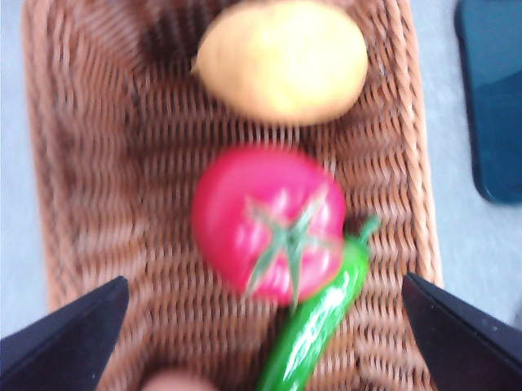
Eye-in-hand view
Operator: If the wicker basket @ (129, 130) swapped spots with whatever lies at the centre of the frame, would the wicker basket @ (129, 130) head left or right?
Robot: Right.
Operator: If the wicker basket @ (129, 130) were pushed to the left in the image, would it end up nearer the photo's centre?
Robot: No.
